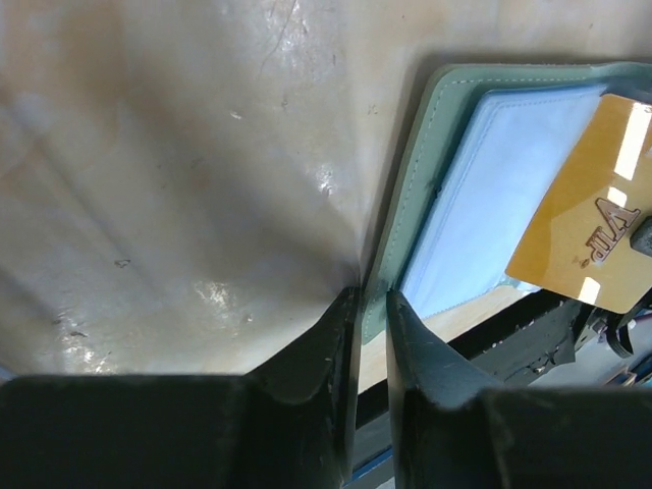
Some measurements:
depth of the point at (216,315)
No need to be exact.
Estimated at 0.13m.
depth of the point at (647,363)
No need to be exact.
Estimated at 0.63m.
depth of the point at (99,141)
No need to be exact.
Estimated at 0.08m.
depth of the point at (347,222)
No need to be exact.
Estimated at 0.13m.
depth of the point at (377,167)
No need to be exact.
Estimated at 0.12m.
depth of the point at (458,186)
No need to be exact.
Estimated at 0.13m.
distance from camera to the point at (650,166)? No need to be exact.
Roughly 0.14m.
